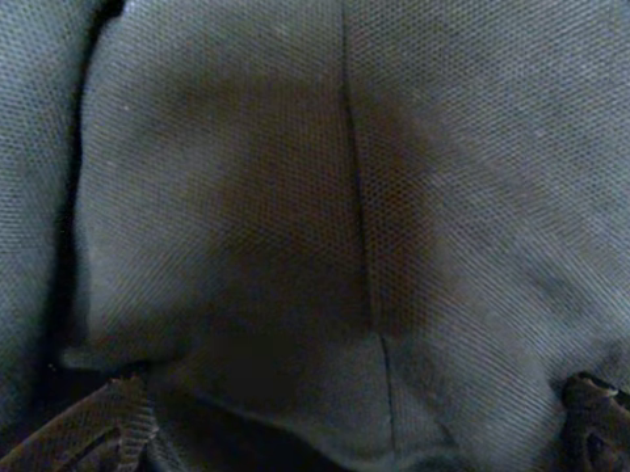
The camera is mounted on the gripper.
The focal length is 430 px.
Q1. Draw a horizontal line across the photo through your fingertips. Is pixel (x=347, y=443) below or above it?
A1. below

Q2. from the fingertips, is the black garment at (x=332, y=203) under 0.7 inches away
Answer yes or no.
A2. no

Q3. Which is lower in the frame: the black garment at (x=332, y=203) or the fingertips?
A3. the fingertips

